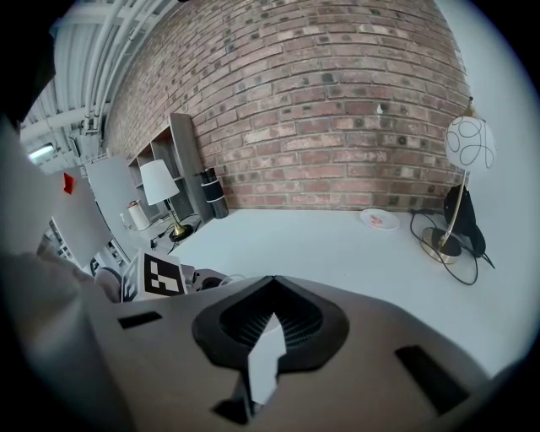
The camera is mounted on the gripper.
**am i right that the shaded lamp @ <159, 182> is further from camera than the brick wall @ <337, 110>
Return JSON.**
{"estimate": true}

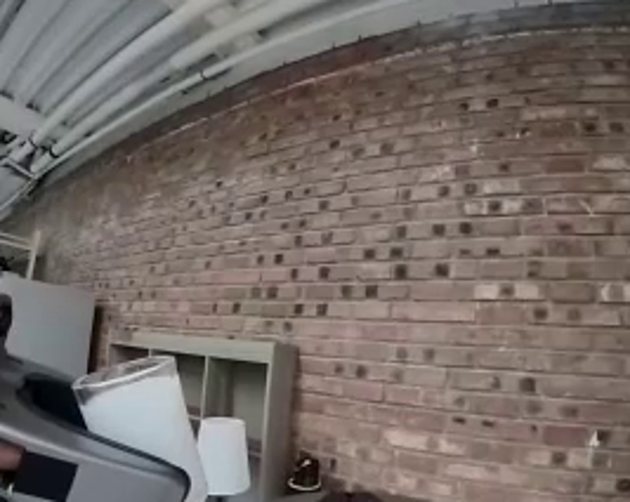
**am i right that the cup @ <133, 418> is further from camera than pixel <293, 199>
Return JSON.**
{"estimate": false}

